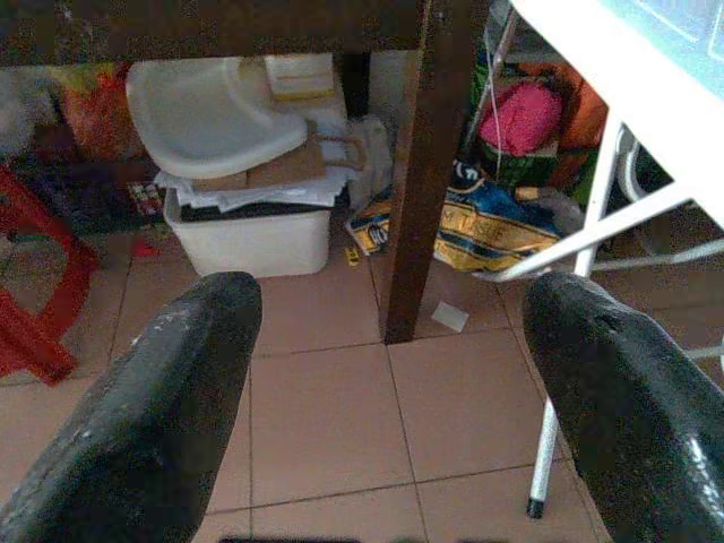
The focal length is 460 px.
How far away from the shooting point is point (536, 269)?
0.81m

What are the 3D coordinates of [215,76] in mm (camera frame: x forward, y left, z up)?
(1015, 329, 426)

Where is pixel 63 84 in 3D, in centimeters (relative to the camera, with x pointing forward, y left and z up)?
(93.4, 61.4, 37.7)

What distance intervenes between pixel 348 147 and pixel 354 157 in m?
0.03

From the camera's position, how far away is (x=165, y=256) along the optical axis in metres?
1.10

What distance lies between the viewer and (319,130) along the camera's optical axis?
3.187ft

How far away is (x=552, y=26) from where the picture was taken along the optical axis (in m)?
0.36

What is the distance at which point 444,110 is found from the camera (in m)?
0.52

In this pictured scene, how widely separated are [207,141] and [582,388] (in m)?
0.93

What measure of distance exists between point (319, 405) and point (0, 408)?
1.993 feet

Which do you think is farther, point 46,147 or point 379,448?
point 46,147

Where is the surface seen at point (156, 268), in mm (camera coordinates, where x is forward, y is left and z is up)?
(1077, 488, -1)

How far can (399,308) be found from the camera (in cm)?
85.3

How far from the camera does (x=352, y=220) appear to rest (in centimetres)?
102.9

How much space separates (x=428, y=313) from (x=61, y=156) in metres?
0.87

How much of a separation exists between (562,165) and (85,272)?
1059mm

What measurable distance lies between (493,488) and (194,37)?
31.80 inches

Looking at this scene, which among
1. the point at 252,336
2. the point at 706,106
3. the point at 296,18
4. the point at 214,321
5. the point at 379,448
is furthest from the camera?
the point at 379,448

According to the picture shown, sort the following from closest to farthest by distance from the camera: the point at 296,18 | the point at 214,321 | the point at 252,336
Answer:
the point at 214,321 < the point at 252,336 < the point at 296,18

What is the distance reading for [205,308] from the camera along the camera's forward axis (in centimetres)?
7.6

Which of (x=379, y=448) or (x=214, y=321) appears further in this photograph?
(x=379, y=448)

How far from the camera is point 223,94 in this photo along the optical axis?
3.214 ft
